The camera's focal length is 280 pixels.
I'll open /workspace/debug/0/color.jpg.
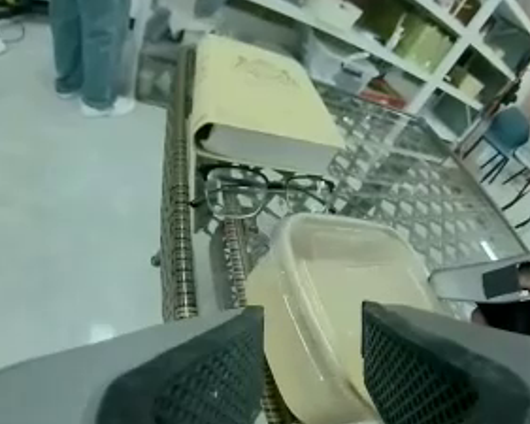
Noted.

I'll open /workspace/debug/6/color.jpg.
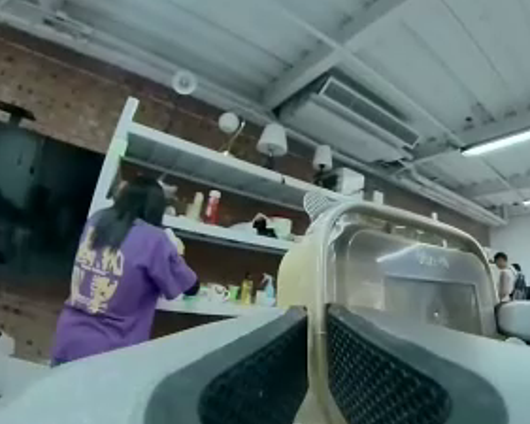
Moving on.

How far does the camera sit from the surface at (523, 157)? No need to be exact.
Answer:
about 2721 millimeters
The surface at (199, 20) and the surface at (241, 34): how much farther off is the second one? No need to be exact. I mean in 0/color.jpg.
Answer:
about 528 millimeters
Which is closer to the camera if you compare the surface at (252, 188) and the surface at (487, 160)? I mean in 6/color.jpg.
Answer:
the surface at (252, 188)
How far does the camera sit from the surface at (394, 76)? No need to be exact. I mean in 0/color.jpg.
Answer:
about 2119 millimeters
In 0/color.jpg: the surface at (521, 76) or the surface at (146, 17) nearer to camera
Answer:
the surface at (146, 17)
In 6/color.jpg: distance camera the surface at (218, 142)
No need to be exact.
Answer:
about 2255 millimeters
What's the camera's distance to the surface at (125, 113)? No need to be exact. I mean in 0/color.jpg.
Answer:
about 1160 millimeters
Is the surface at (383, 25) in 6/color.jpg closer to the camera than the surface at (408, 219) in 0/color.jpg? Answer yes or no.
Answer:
no
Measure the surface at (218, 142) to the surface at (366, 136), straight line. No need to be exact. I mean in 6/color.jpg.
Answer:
about 1322 millimeters
